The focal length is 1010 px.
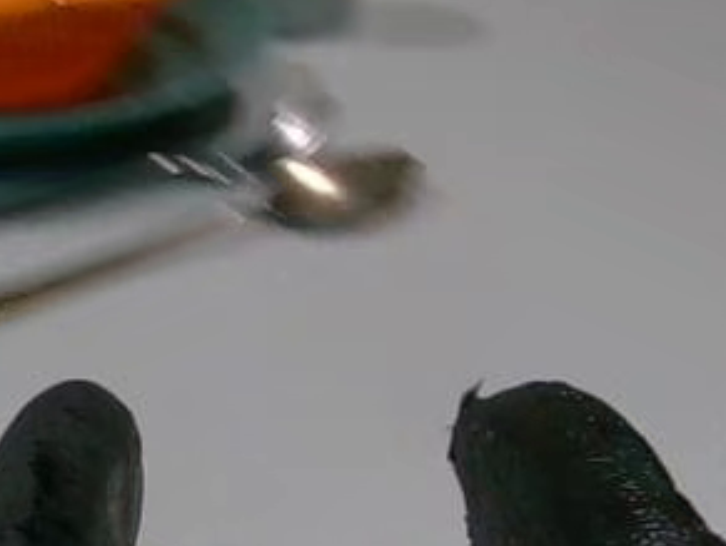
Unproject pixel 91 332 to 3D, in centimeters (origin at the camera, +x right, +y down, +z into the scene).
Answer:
(-8.3, 1.8, 30.2)

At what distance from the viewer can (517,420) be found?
0.291ft

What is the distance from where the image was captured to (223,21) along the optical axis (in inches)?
18.23

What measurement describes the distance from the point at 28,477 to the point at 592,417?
46 mm

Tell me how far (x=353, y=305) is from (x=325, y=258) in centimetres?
2.9

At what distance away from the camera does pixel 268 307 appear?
1.056 feet

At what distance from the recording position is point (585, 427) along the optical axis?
0.08m

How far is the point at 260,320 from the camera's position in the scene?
1.038 ft

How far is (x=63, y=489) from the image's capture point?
7.5cm

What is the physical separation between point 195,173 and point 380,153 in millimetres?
71

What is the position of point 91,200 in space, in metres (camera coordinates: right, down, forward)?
(-0.101, -0.027, 0.368)

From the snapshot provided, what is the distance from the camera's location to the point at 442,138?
435 millimetres

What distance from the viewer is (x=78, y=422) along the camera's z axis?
8.7 centimetres

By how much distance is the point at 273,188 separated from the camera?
1.211 feet

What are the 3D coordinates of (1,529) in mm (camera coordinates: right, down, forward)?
(-26, 18, 69)

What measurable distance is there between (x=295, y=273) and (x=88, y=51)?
141 millimetres
